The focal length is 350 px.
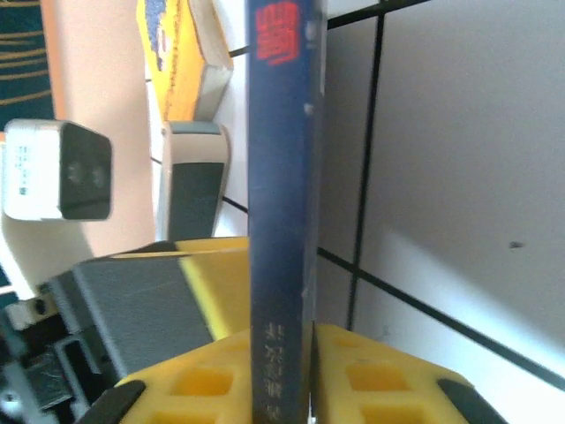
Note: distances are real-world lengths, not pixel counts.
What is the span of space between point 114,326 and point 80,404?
0.032m

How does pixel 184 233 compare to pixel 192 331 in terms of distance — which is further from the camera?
pixel 184 233

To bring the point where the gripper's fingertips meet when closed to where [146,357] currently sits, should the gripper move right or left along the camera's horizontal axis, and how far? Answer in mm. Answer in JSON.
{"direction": "left", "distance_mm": 44}

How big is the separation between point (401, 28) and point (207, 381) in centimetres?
12.0

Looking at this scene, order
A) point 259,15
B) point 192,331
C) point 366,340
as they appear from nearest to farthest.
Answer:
point 259,15 → point 366,340 → point 192,331

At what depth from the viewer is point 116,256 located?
119 mm

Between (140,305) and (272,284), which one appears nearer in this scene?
(272,284)

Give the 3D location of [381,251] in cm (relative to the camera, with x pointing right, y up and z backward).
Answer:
(3.8, -1.4, -13.4)

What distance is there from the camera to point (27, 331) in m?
0.122

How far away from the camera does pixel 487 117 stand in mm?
95

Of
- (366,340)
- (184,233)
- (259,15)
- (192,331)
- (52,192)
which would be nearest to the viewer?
(259,15)

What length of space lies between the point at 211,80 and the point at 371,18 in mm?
133

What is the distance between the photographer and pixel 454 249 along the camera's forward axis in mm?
108

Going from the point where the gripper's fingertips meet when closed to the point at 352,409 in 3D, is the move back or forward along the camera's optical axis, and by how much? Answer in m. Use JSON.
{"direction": "back", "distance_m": 0.039}

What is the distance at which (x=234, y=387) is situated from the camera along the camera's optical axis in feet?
0.201

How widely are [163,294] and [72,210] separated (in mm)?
75

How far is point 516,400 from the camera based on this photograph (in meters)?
0.097

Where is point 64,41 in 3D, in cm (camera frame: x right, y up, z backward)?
(-27.5, 22.0, -43.5)

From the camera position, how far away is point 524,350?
9.4 cm

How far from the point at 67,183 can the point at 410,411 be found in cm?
15.2

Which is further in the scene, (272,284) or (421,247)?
(421,247)

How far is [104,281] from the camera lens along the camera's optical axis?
0.356 feet

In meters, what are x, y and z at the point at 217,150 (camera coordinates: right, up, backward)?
(-0.045, 0.045, -0.241)

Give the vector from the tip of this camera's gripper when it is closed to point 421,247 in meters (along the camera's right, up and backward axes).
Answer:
(0.045, 0.024, -0.025)

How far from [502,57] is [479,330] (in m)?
0.077

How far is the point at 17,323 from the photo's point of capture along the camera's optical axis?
0.120 m

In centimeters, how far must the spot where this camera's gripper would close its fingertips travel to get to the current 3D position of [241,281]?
3.0
